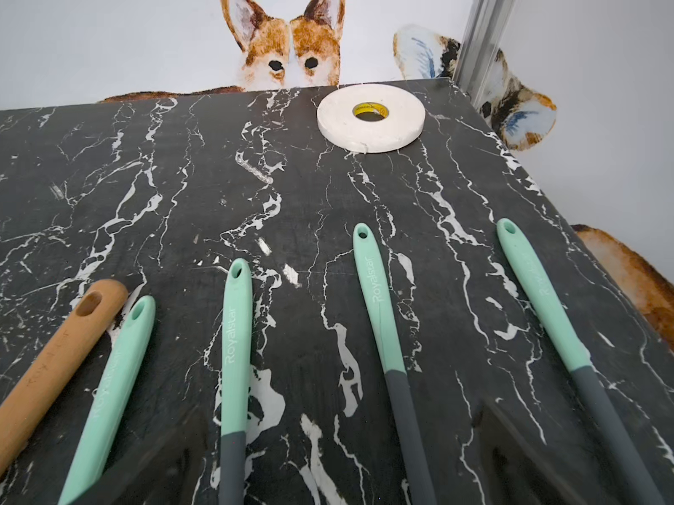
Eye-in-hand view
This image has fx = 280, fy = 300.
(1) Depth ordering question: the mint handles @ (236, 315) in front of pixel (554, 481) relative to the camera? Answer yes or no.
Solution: no
